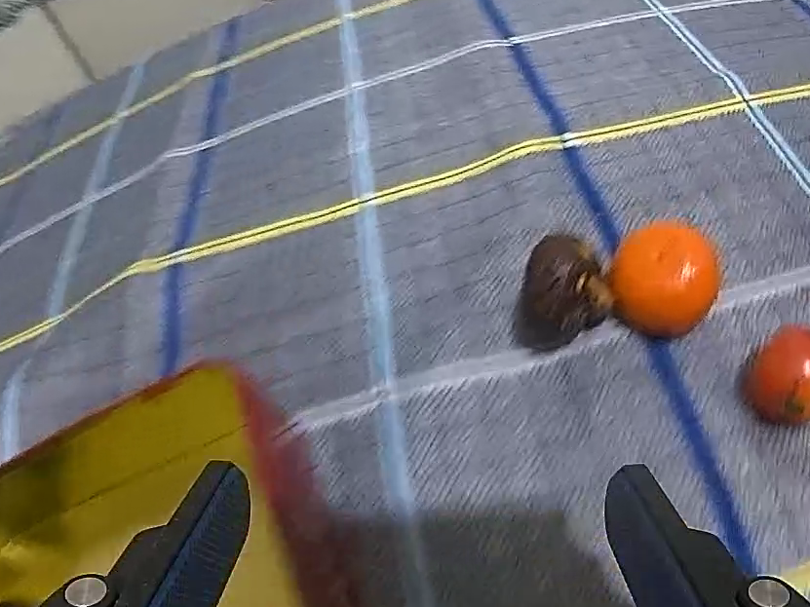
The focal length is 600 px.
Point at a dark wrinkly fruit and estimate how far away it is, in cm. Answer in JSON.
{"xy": [563, 289], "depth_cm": 19.5}
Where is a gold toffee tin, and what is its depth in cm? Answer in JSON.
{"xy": [81, 480], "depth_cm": 21.5}
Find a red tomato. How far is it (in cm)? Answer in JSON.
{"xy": [791, 372], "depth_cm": 16.3}
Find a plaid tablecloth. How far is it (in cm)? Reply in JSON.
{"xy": [423, 119], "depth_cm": 32.0}
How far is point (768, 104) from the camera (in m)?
0.264
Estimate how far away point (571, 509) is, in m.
0.184
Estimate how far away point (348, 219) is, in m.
0.288
